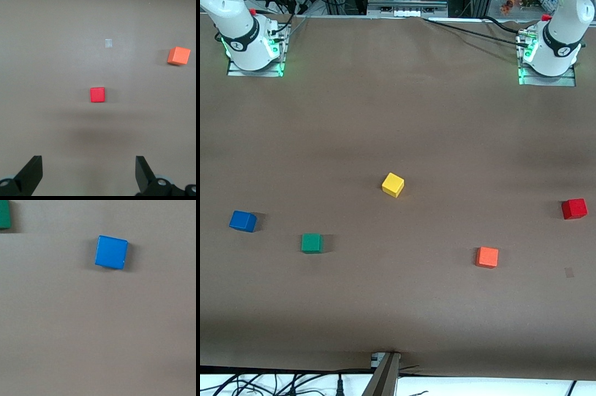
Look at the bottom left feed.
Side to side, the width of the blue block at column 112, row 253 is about 52 mm.
